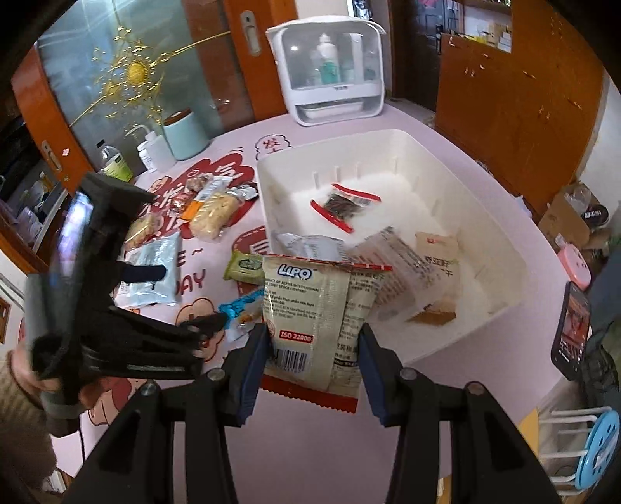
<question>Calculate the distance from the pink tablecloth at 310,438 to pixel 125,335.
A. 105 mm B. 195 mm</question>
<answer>B</answer>
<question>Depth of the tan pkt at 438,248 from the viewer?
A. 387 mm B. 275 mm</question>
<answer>B</answer>
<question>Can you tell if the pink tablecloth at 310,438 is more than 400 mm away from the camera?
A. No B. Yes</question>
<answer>A</answer>
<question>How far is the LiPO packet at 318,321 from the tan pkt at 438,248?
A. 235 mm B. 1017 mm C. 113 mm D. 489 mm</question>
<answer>A</answer>
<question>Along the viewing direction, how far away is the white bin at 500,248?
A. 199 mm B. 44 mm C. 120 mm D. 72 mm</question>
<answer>A</answer>
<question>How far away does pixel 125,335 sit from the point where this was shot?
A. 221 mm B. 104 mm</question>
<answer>B</answer>
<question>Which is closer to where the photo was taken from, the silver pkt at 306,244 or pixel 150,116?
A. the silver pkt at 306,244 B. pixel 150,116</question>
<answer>A</answer>
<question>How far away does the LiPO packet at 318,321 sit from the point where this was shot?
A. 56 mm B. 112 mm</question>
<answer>B</answer>
